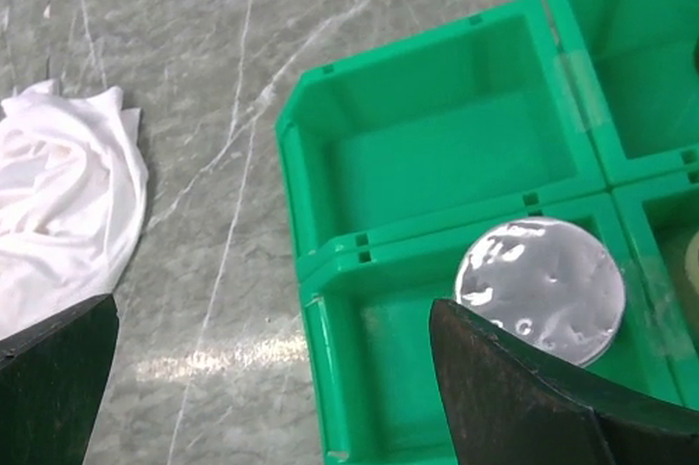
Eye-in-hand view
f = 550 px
L/R of the green tray at (632, 18) w.r.t. gripper: Right.
